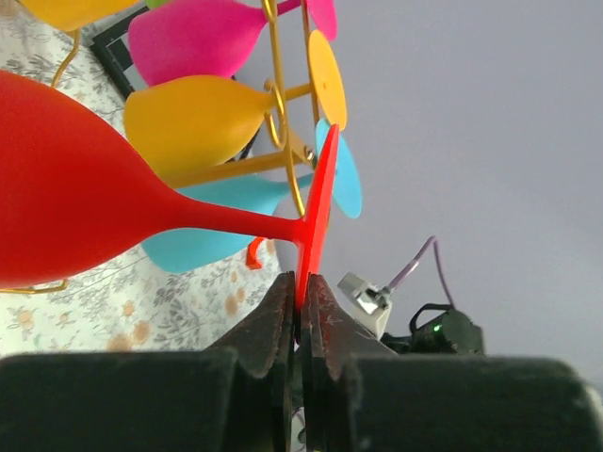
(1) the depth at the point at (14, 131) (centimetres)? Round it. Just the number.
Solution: 11
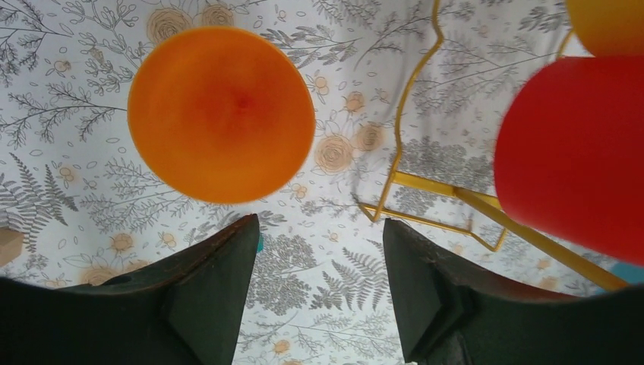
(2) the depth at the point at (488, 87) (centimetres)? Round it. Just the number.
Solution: 34
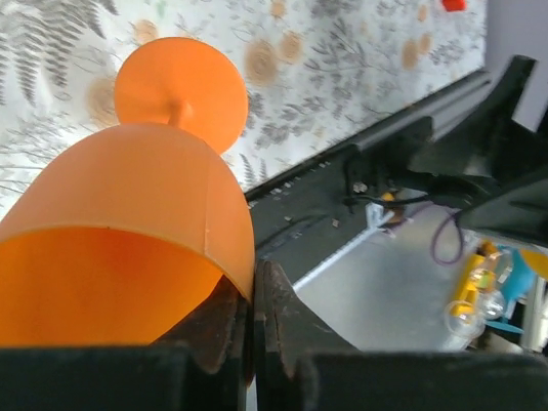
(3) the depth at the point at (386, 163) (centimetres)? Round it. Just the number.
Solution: 57
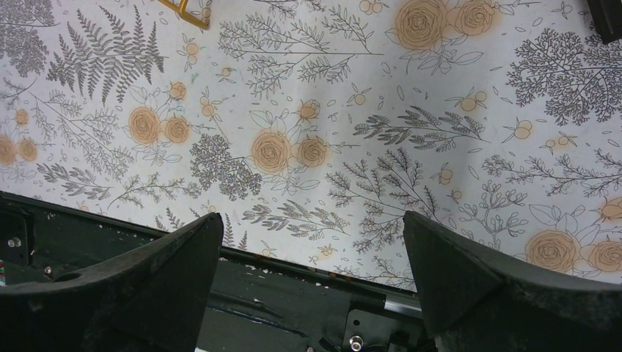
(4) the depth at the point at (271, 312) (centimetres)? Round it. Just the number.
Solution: 34
